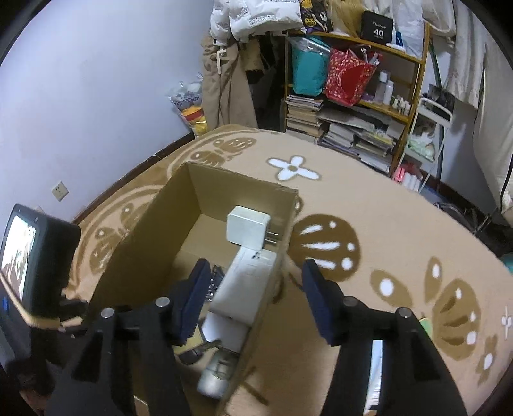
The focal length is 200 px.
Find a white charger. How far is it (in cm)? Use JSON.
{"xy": [246, 226], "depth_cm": 23.9}
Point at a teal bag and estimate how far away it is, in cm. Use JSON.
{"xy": [310, 52], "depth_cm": 64.2}
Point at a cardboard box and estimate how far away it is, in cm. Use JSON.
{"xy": [182, 227], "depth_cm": 26.0}
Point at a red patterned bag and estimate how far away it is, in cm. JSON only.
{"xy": [349, 74], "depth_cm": 61.4}
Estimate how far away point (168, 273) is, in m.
0.246
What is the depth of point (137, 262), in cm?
18.1
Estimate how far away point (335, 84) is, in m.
0.684
